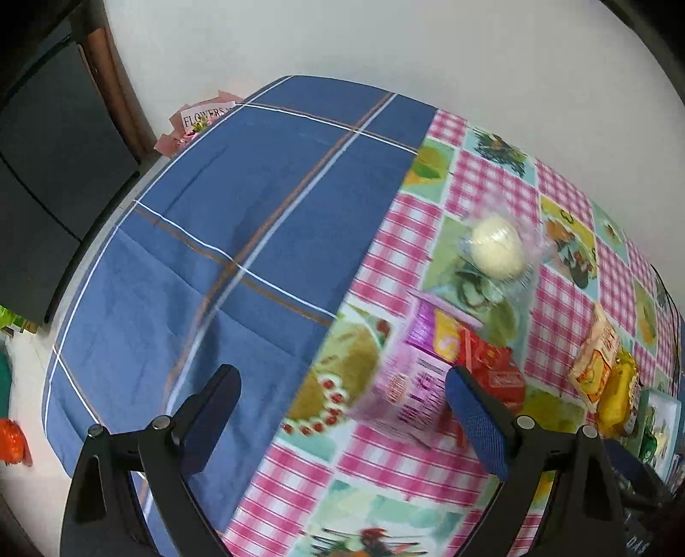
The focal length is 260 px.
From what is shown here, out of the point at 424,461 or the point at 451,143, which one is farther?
the point at 451,143

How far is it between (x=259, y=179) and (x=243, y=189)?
0.065ft

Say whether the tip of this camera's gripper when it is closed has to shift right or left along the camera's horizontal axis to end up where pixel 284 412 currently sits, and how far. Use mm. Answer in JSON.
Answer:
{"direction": "left", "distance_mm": 40}

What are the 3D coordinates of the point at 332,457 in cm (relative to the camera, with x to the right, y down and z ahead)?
(-0.6, 11.5, 16.0)

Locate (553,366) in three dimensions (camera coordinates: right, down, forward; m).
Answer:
(0.205, 0.069, 0.187)

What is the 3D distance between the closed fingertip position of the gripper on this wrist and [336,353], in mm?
59

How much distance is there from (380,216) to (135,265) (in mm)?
248

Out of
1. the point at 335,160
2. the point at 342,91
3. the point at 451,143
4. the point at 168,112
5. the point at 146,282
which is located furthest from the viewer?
the point at 168,112

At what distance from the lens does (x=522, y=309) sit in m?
0.207

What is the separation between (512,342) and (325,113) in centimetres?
35.3

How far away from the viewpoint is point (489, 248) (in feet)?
0.612

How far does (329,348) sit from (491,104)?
1.336 feet

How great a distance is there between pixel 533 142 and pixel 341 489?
49.6cm

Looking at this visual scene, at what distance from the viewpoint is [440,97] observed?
30.5cm

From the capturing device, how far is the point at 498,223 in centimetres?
18.3

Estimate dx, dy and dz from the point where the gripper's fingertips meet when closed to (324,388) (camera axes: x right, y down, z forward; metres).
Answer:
(-0.012, 0.032, 0.048)

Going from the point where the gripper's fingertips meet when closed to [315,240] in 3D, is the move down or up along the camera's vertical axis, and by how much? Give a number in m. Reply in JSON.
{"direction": "up", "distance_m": 0.081}

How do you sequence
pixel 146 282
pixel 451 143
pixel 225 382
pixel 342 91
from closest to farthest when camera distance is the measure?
pixel 225 382, pixel 146 282, pixel 451 143, pixel 342 91

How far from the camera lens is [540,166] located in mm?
280

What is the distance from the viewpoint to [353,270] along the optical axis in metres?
0.213

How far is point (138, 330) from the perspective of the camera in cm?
18.1

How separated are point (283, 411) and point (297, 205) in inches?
7.03

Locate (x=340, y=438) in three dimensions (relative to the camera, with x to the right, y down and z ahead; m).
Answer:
(-0.001, 0.101, 0.166)

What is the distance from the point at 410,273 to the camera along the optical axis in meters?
0.215

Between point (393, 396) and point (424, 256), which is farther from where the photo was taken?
point (424, 256)

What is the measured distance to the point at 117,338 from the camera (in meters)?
0.178
